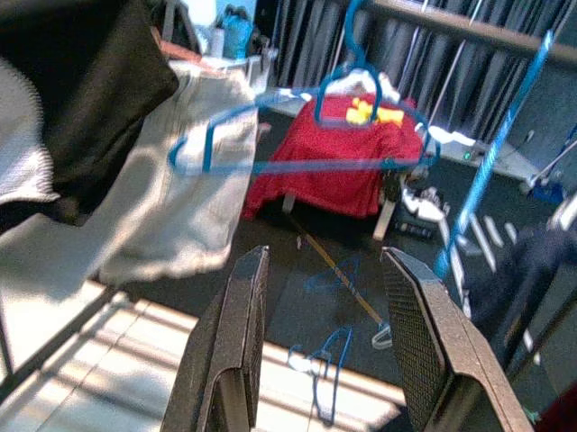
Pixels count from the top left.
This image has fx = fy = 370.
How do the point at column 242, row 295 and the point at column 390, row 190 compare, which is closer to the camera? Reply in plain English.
The point at column 242, row 295 sits closer.
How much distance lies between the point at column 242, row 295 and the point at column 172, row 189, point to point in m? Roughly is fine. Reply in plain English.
About 0.37 m apart.
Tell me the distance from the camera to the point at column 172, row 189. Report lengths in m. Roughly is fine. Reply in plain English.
Estimated at 0.43 m.
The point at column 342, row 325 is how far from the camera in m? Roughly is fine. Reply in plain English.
Approximately 1.05 m.
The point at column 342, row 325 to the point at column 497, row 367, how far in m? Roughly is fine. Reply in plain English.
That's roughly 1.03 m.
